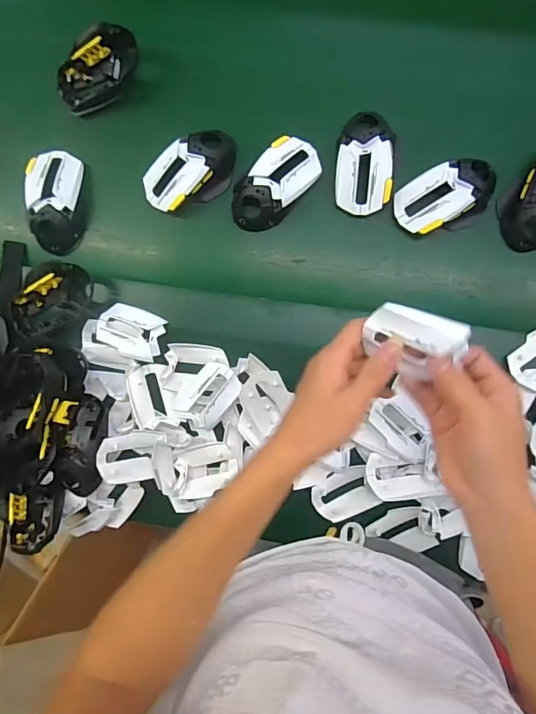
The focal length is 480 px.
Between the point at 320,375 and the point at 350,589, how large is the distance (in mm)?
195

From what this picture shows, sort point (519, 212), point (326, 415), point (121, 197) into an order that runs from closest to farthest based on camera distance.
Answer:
point (326, 415)
point (519, 212)
point (121, 197)

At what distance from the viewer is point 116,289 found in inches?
23.54

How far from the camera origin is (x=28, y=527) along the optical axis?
56.8 cm

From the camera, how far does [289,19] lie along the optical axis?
535mm

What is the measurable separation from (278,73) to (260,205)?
159 millimetres

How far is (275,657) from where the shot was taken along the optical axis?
346 mm

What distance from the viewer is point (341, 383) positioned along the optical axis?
367 millimetres

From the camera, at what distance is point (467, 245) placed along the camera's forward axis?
565 millimetres

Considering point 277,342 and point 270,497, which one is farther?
point 277,342

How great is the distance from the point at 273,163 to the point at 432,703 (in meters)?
0.503

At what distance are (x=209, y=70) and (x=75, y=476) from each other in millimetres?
499

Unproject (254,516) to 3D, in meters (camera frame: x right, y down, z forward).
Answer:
(-0.011, 0.121, 0.361)

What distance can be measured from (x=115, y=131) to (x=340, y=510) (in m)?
0.535

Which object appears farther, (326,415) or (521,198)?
(521,198)

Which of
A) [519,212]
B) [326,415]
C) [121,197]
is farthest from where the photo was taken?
[121,197]

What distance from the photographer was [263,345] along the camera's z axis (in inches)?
22.32

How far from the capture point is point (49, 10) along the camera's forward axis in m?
0.984

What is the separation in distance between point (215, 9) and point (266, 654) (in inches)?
25.07

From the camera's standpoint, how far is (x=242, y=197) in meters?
0.557

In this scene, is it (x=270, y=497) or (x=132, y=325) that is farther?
(x=132, y=325)

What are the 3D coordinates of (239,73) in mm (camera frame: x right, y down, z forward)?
(-33, -330, 554)

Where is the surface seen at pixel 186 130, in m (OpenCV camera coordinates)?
(-0.097, -0.271, 0.566)
